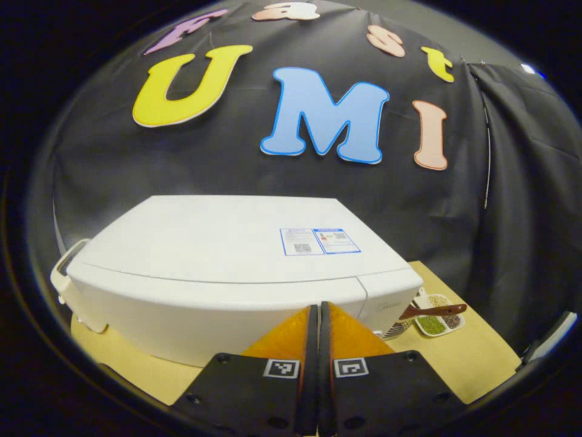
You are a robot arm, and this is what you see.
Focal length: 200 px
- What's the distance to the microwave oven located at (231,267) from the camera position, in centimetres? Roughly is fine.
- 17 centimetres
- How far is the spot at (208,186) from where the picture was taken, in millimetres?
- 462 millimetres
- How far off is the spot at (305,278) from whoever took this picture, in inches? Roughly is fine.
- 7 inches
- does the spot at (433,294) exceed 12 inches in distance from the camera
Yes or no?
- Yes
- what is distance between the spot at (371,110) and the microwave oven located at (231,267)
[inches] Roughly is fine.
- 23 inches
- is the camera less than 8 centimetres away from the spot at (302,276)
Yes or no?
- No
